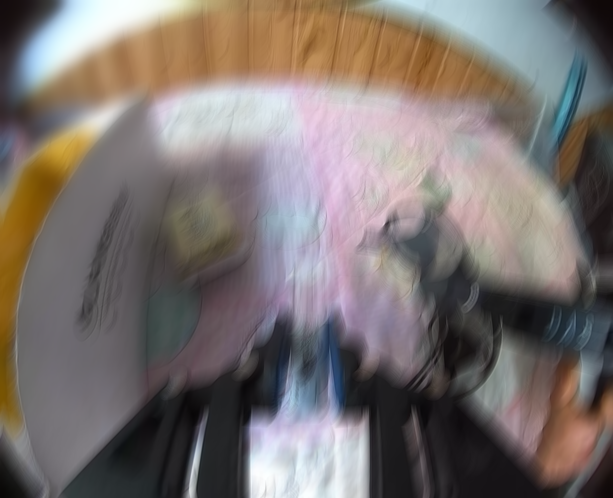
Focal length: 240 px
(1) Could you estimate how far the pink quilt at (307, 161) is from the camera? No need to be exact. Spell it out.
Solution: twenty-eight centimetres
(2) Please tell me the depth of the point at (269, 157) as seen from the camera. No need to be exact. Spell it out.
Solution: twenty-eight centimetres
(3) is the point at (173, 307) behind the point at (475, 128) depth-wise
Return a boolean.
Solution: false
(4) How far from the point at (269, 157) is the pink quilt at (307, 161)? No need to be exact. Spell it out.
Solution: five centimetres
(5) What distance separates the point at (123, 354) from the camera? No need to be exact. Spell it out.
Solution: twelve centimetres
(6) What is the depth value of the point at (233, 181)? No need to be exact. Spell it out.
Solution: twenty-five centimetres
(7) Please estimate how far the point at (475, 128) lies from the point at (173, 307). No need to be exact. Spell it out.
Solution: seventy-six centimetres
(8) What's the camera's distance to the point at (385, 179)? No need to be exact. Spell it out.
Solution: twenty-eight centimetres
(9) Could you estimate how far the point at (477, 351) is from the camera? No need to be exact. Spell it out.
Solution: eleven centimetres
